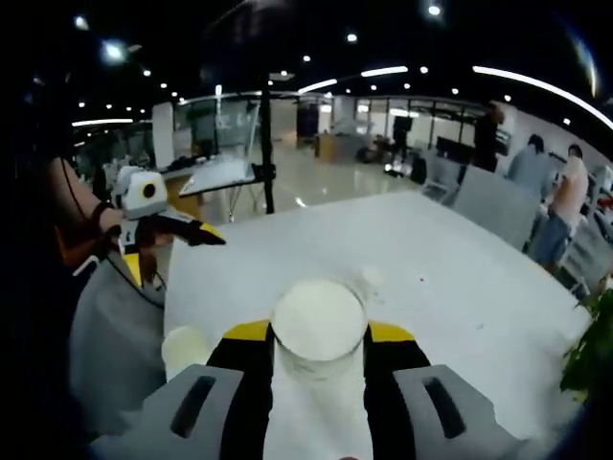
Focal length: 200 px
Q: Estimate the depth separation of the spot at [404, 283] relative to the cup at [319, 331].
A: approx. 35.5 centimetres
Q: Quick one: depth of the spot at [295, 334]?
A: approx. 9.3 centimetres
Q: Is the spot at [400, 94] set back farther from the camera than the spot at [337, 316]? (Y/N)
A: Y
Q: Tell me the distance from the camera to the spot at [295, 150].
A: approx. 630.6 centimetres
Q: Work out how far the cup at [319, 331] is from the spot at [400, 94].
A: approx. 665.4 centimetres
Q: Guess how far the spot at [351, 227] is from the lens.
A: approx. 67.6 centimetres
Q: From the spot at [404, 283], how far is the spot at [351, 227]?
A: approx. 28.3 centimetres
